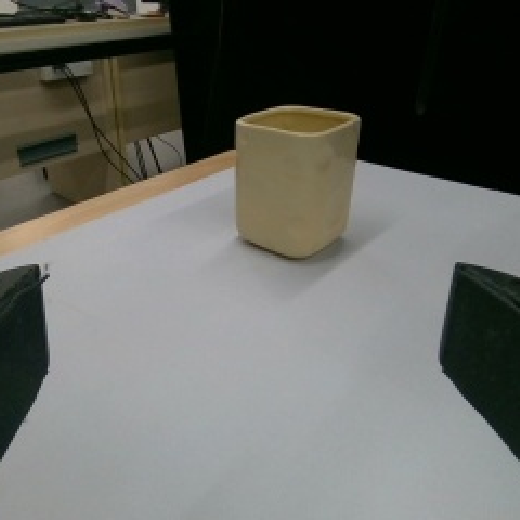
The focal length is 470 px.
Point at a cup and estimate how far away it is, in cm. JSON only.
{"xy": [295, 180], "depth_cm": 36.1}
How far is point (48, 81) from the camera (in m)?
1.445
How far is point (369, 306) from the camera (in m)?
0.340
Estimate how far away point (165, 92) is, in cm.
172.4
